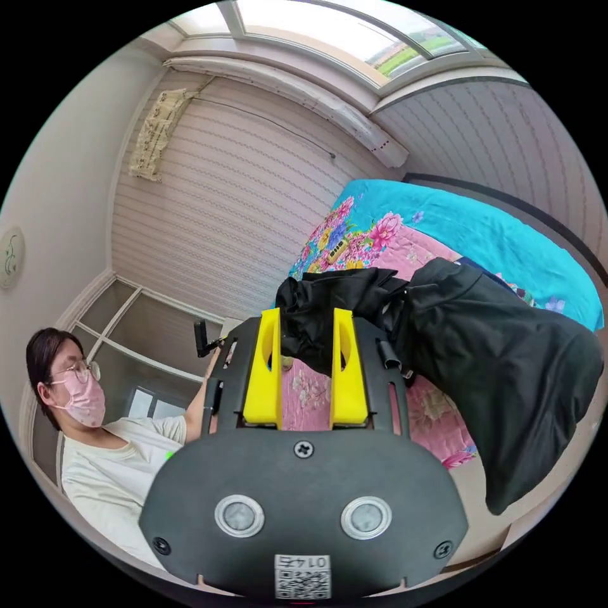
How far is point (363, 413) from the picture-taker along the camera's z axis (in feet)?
0.196

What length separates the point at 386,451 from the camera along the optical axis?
4.1 cm

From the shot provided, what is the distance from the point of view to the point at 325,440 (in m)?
0.046

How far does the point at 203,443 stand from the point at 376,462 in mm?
54

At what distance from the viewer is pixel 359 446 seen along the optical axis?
43 millimetres

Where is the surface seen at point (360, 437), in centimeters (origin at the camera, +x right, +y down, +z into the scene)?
(1.8, 4.0, 4.6)

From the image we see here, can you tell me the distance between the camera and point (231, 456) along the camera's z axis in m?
0.041

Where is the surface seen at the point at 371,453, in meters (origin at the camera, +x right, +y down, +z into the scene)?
(0.021, 0.043, 0.041)

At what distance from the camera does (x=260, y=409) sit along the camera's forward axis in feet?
0.204

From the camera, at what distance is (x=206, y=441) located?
44mm

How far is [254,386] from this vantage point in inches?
2.76

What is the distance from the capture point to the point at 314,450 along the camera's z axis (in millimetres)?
44

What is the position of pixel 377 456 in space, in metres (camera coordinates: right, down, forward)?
(0.023, 0.044, 0.040)
